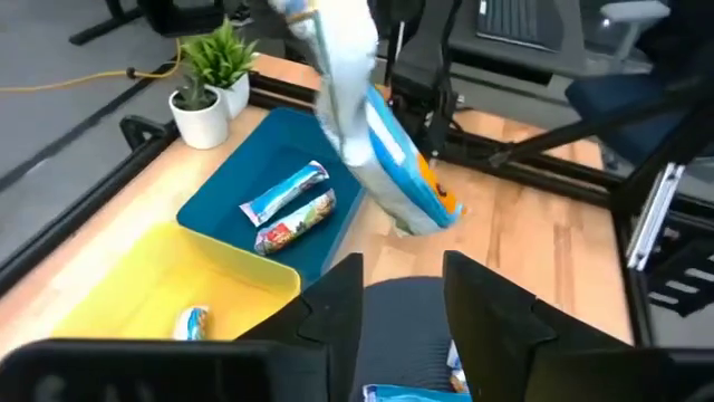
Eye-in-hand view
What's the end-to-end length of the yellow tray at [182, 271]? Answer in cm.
19.9
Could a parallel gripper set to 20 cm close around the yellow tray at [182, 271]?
Yes
